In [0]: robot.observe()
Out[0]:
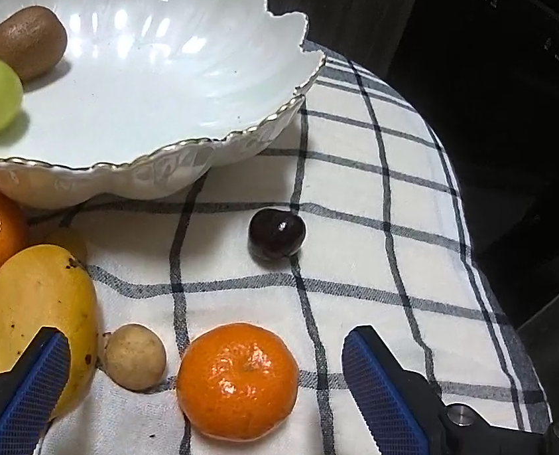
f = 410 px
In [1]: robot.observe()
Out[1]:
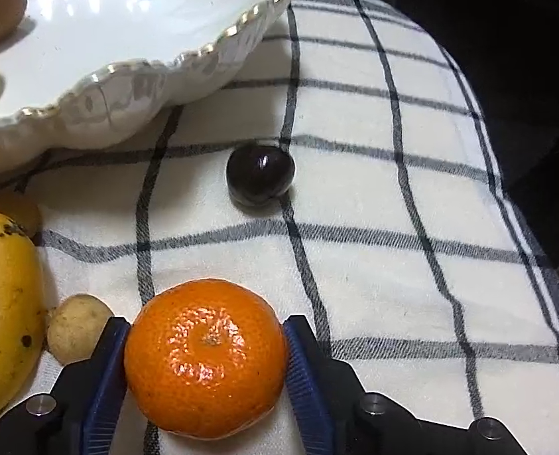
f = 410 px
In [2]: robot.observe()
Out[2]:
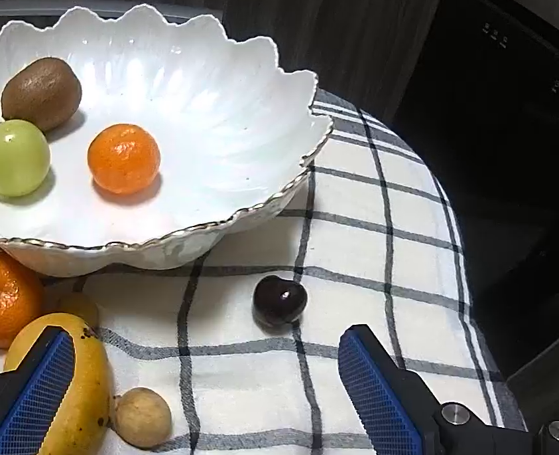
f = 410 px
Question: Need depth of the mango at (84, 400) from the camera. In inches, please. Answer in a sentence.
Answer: The estimated depth of the mango at (84, 400) from the camera is 5.4 inches.

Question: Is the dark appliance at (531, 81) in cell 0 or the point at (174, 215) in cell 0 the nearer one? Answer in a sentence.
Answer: Weighing the dark appliance at (531, 81) in cell 0 against the point at (174, 215) in cell 0 for camera distance, the nearer is the point at (174, 215) in cell 0.

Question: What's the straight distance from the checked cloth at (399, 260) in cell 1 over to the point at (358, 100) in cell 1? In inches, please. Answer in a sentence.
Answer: The vector from the checked cloth at (399, 260) in cell 1 to the point at (358, 100) in cell 1 has a length of 4.2 inches.

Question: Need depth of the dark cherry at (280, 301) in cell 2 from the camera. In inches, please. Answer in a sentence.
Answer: Relative to the camera, the dark cherry at (280, 301) in cell 2 sits at a depth of 8.2 inches.

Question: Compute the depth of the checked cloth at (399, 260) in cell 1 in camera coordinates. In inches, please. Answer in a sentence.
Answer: The camera sees the checked cloth at (399, 260) in cell 1 at a depth of 6.8 inches.

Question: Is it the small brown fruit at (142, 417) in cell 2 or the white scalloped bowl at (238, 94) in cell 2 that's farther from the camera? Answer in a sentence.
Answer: Depth comparison of the small brown fruit at (142, 417) in cell 2 and the white scalloped bowl at (238, 94) in cell 2: the farther is the white scalloped bowl.

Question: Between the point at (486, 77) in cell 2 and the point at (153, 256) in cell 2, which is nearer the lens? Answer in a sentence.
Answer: Between the point at (486, 77) in cell 2 and the point at (153, 256) in cell 2, the nearer to the camera turns out to be the point at (153, 256) in cell 2.

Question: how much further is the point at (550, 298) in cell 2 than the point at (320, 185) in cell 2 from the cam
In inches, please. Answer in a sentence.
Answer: The depth offset of the point at (550, 298) in cell 2 relative to the point at (320, 185) in cell 2 is 4.1 inches.

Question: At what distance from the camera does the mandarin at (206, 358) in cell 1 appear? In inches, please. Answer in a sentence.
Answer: The mandarin at (206, 358) in cell 1 sits 3.7 inches from the camera.

